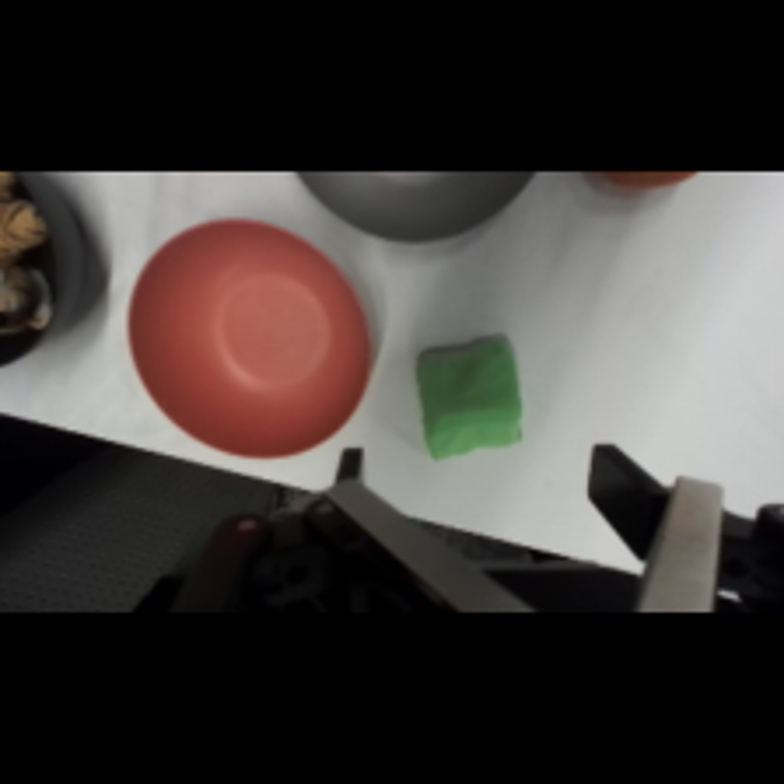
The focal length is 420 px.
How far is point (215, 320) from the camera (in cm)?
35.3
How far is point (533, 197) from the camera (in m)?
0.319
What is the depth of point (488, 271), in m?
0.337
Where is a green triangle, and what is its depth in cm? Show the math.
Position in the image: (470, 397)
Edge pixels: (460, 344), (479, 447)
Apparent size = √((479 − 460)² + (447 − 344)²) = 105 px
Real size ≈ 8.6 cm
Distance = focal length × real size ÷ apparent size = 420 × 8.6 ÷ 105 = 34.4 cm
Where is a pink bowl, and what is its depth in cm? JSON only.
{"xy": [250, 337], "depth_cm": 36.1}
